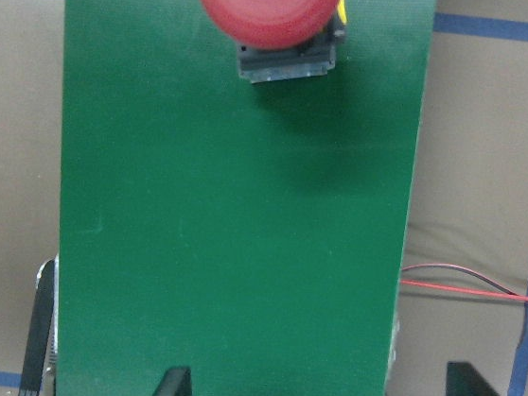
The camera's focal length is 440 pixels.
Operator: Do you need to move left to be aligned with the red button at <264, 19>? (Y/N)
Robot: Y.
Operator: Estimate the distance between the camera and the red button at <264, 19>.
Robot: ~12.2 cm.
